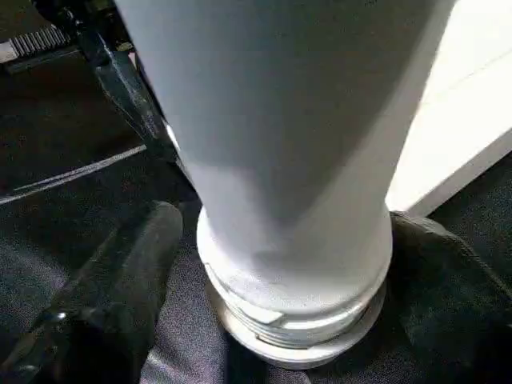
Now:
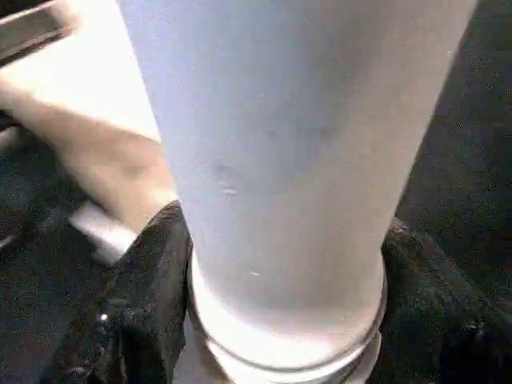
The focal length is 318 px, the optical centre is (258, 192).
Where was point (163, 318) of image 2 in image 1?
on the gripper
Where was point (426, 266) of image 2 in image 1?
on the gripper
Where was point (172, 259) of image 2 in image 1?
on the gripper
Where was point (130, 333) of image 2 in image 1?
on the gripper
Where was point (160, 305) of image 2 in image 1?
on the gripper
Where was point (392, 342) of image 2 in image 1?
on the gripper
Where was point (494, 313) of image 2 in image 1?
on the gripper
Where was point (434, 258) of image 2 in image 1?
on the gripper
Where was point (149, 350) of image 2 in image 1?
on the gripper
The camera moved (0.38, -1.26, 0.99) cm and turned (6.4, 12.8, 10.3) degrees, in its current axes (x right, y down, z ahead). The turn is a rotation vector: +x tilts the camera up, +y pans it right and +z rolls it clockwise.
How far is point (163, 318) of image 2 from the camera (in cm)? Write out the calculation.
In image 1: it moves with the camera, so can't triangulate
Depth by eye ≈ 7.0 cm
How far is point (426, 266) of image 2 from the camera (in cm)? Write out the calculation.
In image 1: it moves with the camera, so can't triangulate
Depth by eye ≈ 7.5 cm
